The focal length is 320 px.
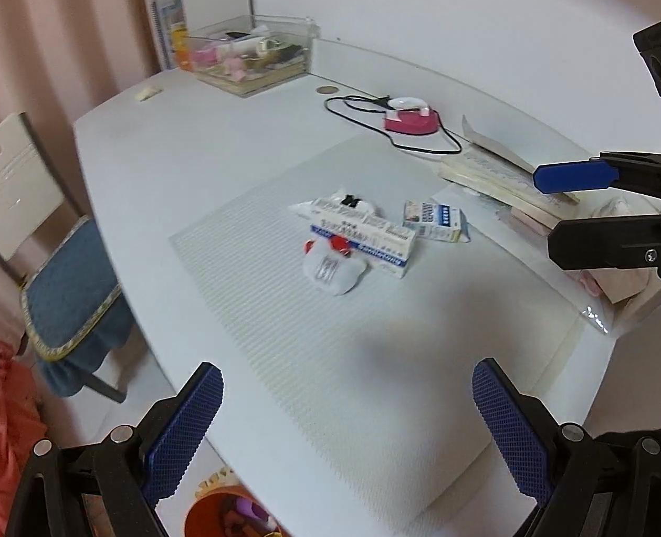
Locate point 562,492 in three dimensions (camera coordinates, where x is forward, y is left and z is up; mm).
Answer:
(43, -49, -47)

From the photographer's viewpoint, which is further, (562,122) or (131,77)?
(131,77)

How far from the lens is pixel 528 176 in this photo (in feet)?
1.271

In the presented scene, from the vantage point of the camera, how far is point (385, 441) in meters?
0.241

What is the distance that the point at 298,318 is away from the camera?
312 millimetres

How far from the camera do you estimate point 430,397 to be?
261 millimetres

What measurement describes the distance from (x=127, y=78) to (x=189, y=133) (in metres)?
0.690

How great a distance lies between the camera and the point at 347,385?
0.272 metres

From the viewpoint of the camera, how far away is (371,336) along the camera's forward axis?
0.979ft

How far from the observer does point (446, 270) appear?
1.115ft

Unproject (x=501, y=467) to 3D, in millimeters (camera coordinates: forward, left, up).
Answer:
(215, -150, -175)

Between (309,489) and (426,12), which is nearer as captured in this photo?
(309,489)

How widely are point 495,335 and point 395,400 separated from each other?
0.124m

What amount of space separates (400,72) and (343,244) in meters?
0.408

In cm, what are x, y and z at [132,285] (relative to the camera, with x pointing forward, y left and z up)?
(34.4, 24.5, -1.9)

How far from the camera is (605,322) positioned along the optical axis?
0.933 ft

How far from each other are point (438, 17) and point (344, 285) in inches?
18.93

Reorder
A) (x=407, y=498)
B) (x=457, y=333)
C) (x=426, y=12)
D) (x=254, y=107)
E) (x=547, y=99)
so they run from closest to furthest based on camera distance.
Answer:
1. (x=407, y=498)
2. (x=457, y=333)
3. (x=547, y=99)
4. (x=426, y=12)
5. (x=254, y=107)

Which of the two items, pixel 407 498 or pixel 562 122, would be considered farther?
pixel 562 122

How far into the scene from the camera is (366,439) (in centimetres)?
24.3

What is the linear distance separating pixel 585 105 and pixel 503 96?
0.139 metres

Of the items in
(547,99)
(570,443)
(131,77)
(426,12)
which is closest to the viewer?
(570,443)

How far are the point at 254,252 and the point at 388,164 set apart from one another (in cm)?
23.7
